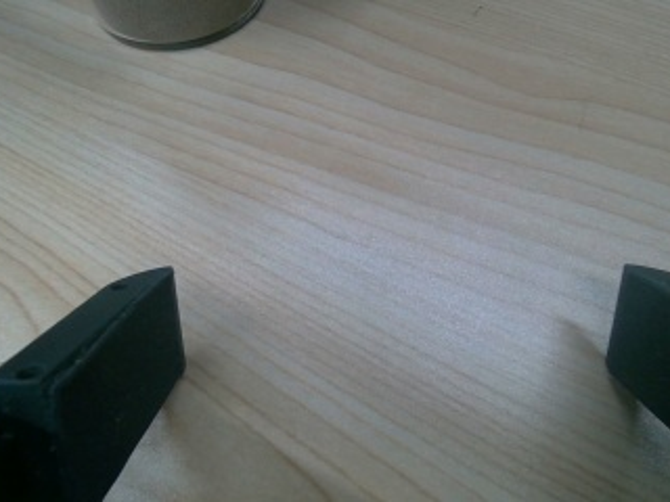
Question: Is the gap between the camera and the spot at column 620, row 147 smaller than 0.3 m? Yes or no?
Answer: Yes.

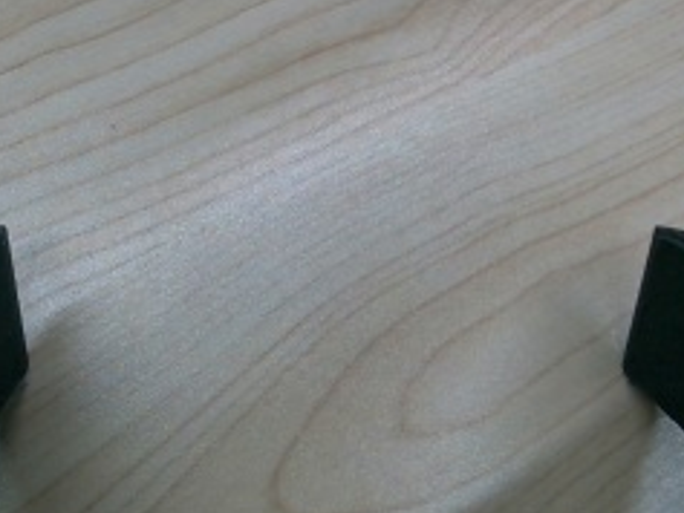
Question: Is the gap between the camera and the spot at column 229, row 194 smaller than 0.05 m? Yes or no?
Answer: No.

